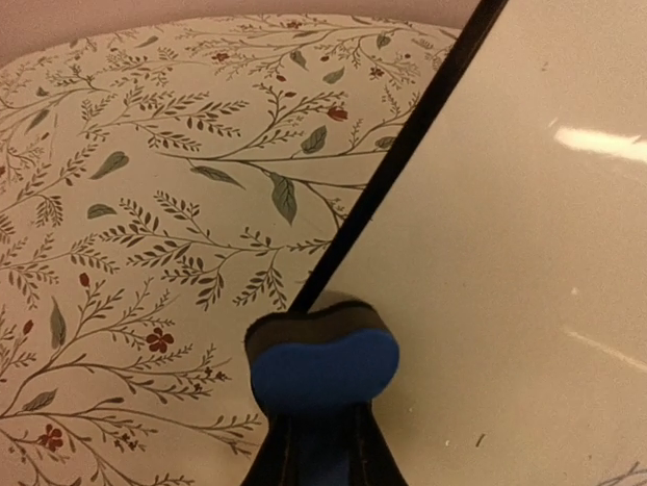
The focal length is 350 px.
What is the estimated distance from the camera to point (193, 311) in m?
0.18

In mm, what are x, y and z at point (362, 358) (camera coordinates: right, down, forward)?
(9, 28, 82)

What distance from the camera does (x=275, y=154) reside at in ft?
0.77

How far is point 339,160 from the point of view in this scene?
0.784ft

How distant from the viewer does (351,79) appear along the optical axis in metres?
0.28

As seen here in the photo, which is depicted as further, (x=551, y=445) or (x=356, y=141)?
(x=356, y=141)

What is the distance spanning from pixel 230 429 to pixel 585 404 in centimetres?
15.5

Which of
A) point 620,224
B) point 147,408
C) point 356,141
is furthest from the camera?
point 356,141

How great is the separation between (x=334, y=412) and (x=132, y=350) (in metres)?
0.14

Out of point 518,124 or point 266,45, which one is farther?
point 266,45

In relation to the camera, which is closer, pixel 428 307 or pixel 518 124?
pixel 518 124

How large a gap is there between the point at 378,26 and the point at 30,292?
40.1 cm

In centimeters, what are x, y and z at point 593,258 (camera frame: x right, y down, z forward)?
(8.1, 0.5, 8.5)

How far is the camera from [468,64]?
78 mm

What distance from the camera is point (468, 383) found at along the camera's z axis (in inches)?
4.19

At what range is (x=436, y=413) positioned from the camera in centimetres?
10.9

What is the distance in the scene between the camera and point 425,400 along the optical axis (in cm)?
10.9

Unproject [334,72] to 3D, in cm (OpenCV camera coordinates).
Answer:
(1.0, -14.9, 28.6)

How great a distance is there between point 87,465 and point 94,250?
0.13 meters

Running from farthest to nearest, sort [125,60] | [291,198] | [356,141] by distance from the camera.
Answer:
[125,60], [356,141], [291,198]

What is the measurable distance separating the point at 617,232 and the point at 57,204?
0.980 ft

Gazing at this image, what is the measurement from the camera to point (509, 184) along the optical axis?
0.09m

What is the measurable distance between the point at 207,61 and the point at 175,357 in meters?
0.25
